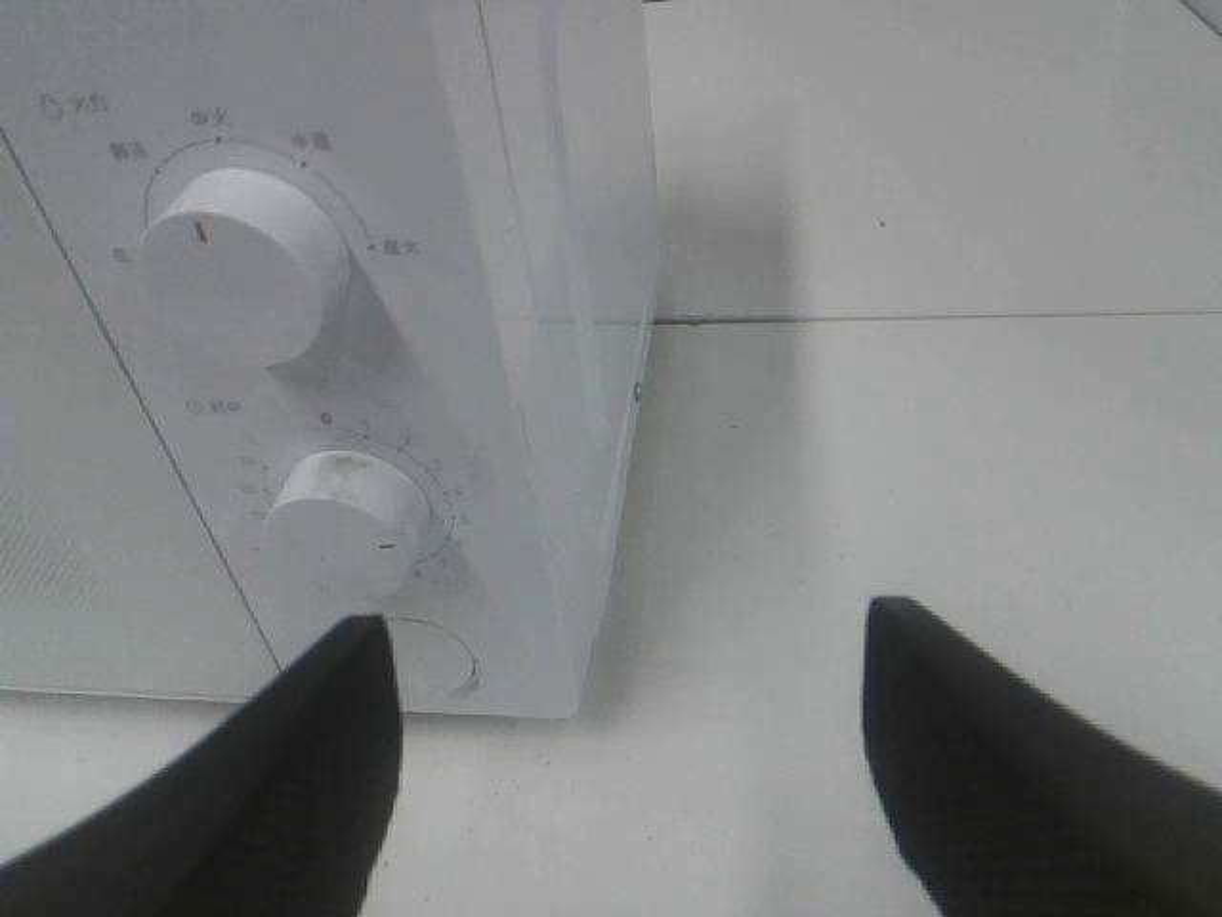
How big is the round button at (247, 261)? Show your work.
Actual size ≈ 4.0 cm
Opposite edges: (187, 342), (300, 191)
Size in the image = √((300 - 187)² + (342 - 191)²) = 189 px
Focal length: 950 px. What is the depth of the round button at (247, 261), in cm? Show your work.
Distance from the camera = focal length · actual size / size in the image = 950 · 4.0 / 189 = 20.1 cm
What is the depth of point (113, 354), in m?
0.224
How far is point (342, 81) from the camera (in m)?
0.177
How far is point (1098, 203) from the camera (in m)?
0.561
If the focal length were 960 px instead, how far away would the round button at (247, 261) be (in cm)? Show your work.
Distance from the camera = focal length · actual size / size in the image = 960 · 4.0 / 189 = 20.3 cm
